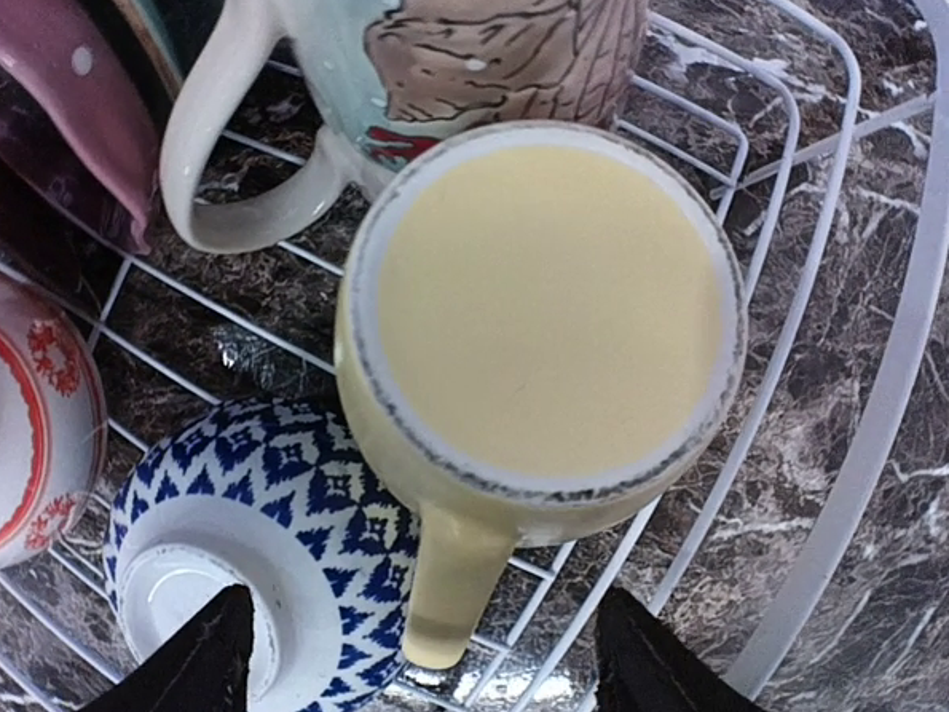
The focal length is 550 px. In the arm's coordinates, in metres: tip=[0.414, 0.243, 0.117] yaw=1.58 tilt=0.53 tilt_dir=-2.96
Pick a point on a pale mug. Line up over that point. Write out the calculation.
Pale mug: pixel (455, 31)
Spot straight below the gripper: (425, 620)
Gap right in the image: about 0.008 m
Gap up in the image: about 0.095 m
Image right, in the arm's axes = (cos(yaw), sin(yaw)) = (cos(1.58), sin(1.58)) = (-0.009, 1.000)
Image up, in the arm's axes = (-sin(yaw), cos(yaw)) = (-1.000, -0.009)
Move = gap right * image right + gap up * image up = 0.008 * (-0.009, 1.000) + 0.095 * (-1.000, -0.009) = (-0.095, 0.007) m
Target = tip + move = (0.414, 0.243) + (-0.095, 0.007) = (0.319, 0.250) m
Distance to move = sqrt((-0.095)^2 + 0.007^2) = 0.095 m
Lined up before the move (within 0.02 m)? 0.095 >= 0.02, so no
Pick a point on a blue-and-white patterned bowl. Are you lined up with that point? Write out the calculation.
Blue-and-white patterned bowl: pixel (271, 502)
Spot straight below the gripper: (425, 620)
Gap right in the image: about -0.043 m
Gap up in the image: about 0.014 m
Image right, in the arm's axes = (cos(yaw), sin(yaw)) = (cos(1.58), sin(1.58)) = (-0.009, 1.000)
Image up, in the arm's axes = (-sin(yaw), cos(yaw)) = (-1.000, -0.009)
Move = gap right * image right + gap up * image up = -0.043 * (-0.009, 1.000) + 0.014 * (-1.000, -0.009) = (-0.014, -0.043) m
Target = tip + move = (0.414, 0.243) + (-0.014, -0.043) = (0.400, 0.200) m
Distance to move = sqrt((-0.014)^2 + (-0.043)^2) = 0.045 m
Lined up (within 0.02 m)? 0.045 >= 0.02, so no
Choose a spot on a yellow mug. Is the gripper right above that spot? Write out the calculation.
Yellow mug: pixel (551, 308)
Spot straight below the gripper: (425, 620)
Gap right in the image: about 0.020 m
Gap up in the image: about 0.055 m
Image right, in the arm's axes = (cos(yaw), sin(yaw)) = (cos(1.58), sin(1.58)) = (-0.009, 1.000)
Image up, in the arm's axes = (-sin(yaw), cos(yaw)) = (-1.000, -0.009)
Move = gap right * image right + gap up * image up = 0.020 * (-0.009, 1.000) + 0.055 * (-1.000, -0.009) = (-0.055, 0.020) m
Target = tip + move = (0.414, 0.243) + (-0.055, 0.020) = (0.359, 0.263) m
Distance to move = sqrt((-0.055)^2 + 0.020^2) = 0.059 m
Lined up (within 0.02 m)? 0.059 >= 0.02, so no
